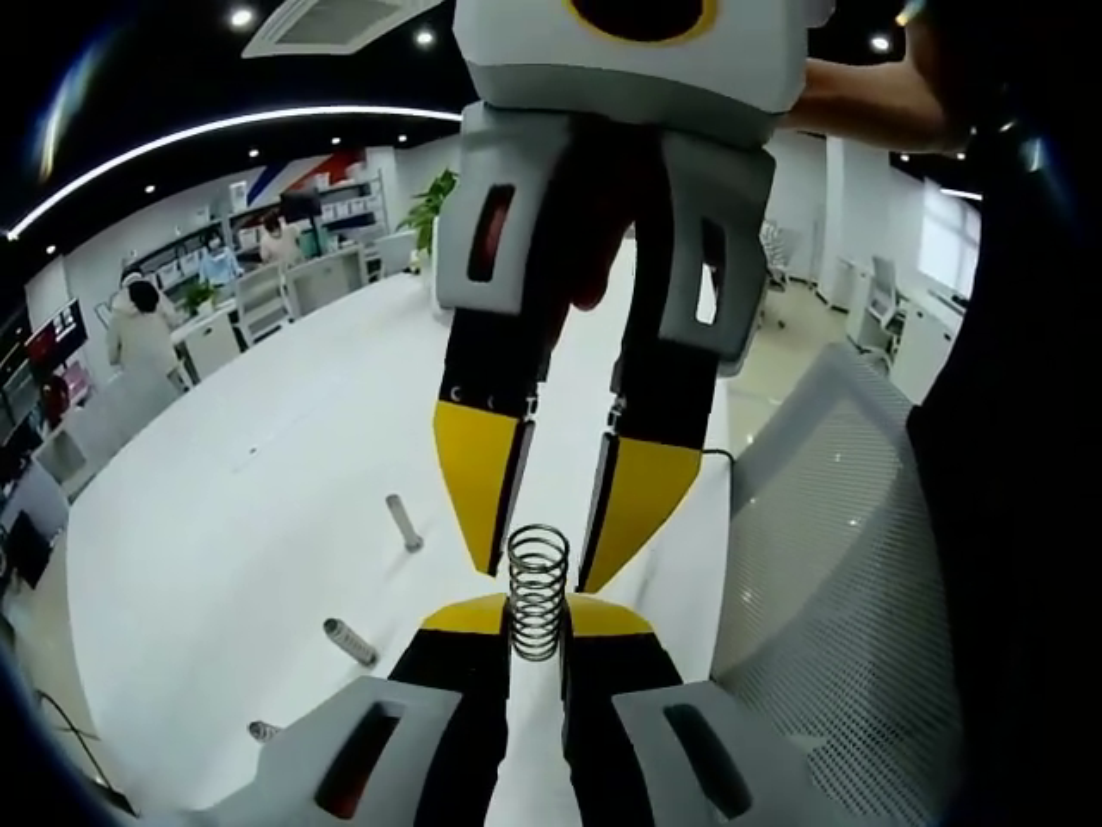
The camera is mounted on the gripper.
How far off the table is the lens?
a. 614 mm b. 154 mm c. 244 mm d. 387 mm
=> c. 244 mm
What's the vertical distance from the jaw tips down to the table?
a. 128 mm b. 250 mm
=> a. 128 mm
